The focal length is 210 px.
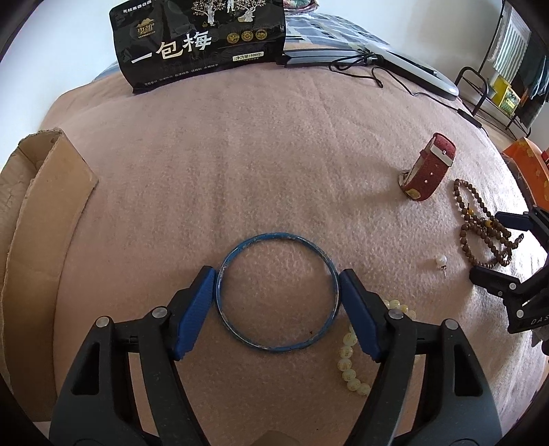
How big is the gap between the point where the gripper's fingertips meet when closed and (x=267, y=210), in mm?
39

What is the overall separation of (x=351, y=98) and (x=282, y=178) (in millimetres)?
156

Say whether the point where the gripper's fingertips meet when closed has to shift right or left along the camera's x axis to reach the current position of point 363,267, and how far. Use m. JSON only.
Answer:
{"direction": "right", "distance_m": 0.054}

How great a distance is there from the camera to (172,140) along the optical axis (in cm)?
16.5

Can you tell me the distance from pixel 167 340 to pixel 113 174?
0.520 feet

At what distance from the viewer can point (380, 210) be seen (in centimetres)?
13.9

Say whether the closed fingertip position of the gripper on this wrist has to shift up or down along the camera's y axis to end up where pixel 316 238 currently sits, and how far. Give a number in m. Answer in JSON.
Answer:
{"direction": "up", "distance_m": 0.021}

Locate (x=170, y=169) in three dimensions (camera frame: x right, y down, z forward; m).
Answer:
(-0.082, -0.036, 0.149)

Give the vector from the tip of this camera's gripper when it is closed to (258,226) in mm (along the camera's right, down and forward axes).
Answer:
(-10, -29, -1)

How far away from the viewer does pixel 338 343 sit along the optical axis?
0.318 ft

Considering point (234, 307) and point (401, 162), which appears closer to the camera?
point (234, 307)

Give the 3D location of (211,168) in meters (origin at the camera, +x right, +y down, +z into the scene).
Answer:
(-0.047, -0.036, 0.150)

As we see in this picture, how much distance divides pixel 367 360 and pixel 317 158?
0.146 meters

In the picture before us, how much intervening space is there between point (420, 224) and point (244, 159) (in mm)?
144

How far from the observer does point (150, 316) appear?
0.067 meters

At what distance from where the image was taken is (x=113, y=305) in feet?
0.320

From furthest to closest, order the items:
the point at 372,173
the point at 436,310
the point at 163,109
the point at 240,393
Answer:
the point at 163,109, the point at 372,173, the point at 436,310, the point at 240,393

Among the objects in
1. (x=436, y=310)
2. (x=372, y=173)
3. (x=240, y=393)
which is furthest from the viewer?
(x=372, y=173)

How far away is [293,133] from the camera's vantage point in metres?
0.172

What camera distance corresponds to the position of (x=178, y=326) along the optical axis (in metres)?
0.066

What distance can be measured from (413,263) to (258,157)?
0.449 feet

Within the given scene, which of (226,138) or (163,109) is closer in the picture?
(226,138)

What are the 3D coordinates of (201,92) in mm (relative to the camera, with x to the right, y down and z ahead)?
(-86, -145, 207)

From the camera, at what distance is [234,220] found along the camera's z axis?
0.428ft

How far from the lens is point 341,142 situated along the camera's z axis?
0.170 meters

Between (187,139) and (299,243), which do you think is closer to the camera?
(299,243)

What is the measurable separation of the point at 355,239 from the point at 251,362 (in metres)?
0.096
